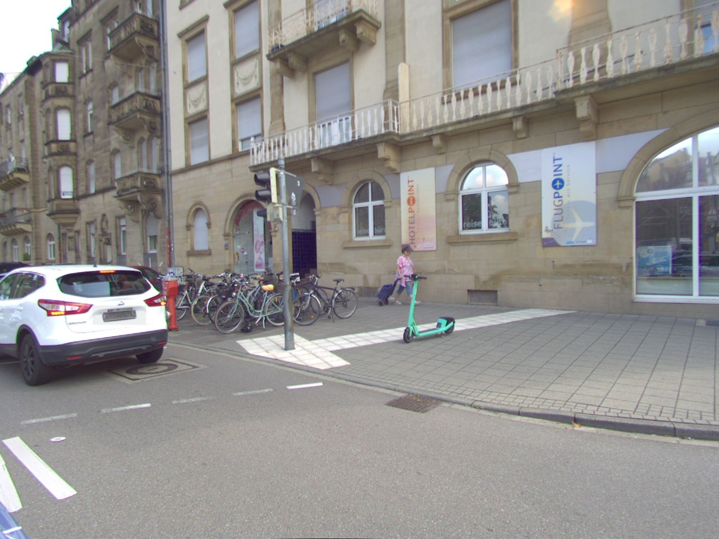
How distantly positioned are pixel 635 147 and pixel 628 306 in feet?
10.5

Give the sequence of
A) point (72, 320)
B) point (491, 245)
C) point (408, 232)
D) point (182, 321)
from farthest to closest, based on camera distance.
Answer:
1. point (408, 232)
2. point (491, 245)
3. point (182, 321)
4. point (72, 320)

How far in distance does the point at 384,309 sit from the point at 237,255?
8.67 meters

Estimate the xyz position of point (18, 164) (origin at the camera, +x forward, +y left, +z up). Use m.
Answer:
(31.64, 25.23, 7.55)

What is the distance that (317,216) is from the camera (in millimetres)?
14945

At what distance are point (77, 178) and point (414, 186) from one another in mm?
24627

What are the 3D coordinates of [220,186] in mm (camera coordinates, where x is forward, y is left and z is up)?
(18229, 5744, 3348)

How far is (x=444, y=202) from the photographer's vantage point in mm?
12198

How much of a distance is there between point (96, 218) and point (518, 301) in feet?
81.2

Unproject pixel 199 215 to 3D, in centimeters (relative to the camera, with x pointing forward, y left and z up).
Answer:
(1963, 716, 234)

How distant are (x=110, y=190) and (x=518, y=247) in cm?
2262

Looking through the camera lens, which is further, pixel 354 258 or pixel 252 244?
pixel 252 244

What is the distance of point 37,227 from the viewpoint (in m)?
32.0

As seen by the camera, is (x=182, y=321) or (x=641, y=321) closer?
(x=182, y=321)

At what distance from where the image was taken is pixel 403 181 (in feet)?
42.2

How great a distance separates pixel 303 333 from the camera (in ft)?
29.9

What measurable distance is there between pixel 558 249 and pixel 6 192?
42.8m

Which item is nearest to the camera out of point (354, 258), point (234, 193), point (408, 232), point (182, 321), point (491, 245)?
point (182, 321)

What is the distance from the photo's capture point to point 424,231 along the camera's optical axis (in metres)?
12.6

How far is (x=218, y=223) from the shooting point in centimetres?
1839

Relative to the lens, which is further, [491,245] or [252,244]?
[252,244]

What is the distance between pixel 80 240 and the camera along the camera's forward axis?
92.7 ft

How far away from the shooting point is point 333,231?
1462 cm
